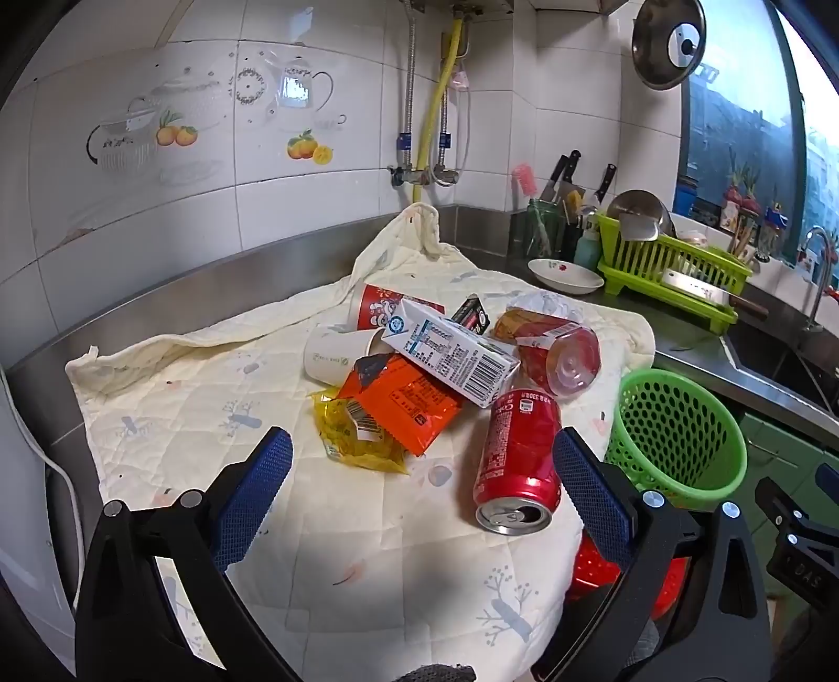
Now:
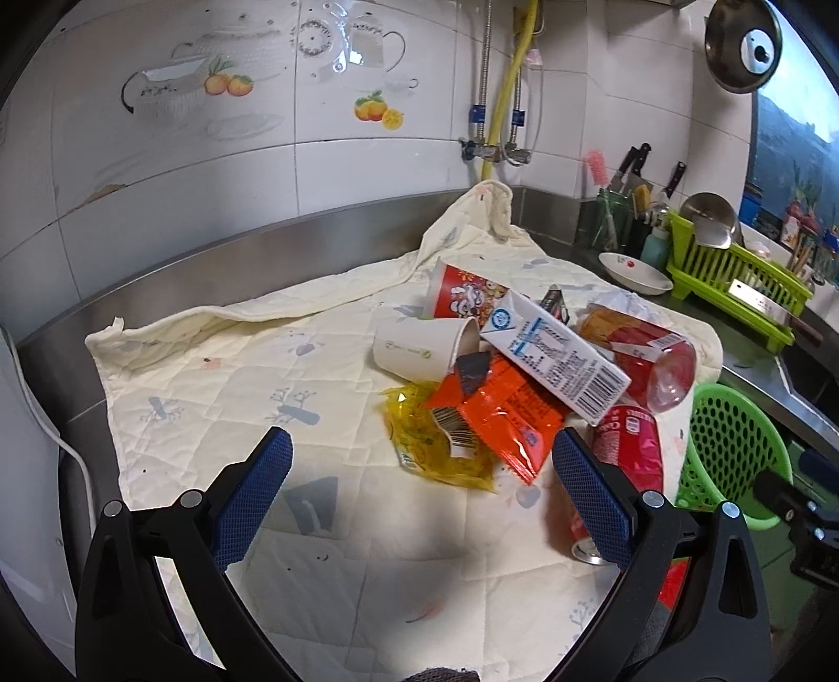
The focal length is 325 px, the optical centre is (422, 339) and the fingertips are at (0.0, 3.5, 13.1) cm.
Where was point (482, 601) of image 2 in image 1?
[399, 567]
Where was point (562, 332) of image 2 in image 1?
[446, 329]
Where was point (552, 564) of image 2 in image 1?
[465, 535]
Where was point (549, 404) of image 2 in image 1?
[444, 392]
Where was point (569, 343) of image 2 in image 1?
[452, 338]
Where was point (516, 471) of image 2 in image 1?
[409, 449]
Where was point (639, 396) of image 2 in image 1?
[543, 382]
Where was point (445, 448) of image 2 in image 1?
[355, 434]
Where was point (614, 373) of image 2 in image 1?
[495, 360]
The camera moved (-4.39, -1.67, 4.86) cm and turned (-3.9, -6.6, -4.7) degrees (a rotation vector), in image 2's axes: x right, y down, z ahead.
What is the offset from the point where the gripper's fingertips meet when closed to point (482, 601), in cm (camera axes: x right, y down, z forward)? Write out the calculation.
Same point in image 1: (399, 567)
Lens distortion: too large to triangulate
Depth ≈ 15.0 cm
Right of the camera ≈ 3.8 cm
Down from the camera ≈ 16.3 cm
From the fingertips = (right, down, depth) − fingertips = (3.8, 16.3, 15.0) − (0.0, 3.5, 13.1) = (3.8, 12.8, 1.9) cm
Is that point where the fingertips would close? no
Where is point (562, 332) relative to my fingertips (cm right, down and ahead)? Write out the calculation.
Same point in image 1: (446, 329)
Lens distortion: too large to triangulate
Depth ≈ 20.2 cm
Right of the camera ≈ 9.4 cm
Down from the camera ≈ -0.5 cm
From the fingertips = (right, down, depth) − fingertips = (9.4, -0.5, 20.2) − (0.0, 3.5, 13.1) = (9.4, -4.0, 7.1) cm
Is that point where the fingertips would close? no
